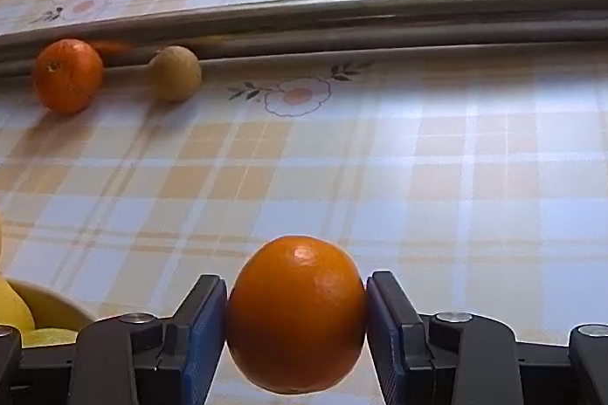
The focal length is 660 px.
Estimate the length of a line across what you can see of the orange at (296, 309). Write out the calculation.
Real size ≈ 3.4 cm
Endpoints: (296, 236), (296, 394)
Size in pixels = 394 - 236 = 158 px
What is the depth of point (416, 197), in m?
0.237
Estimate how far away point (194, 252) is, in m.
0.241
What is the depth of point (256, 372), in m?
0.131
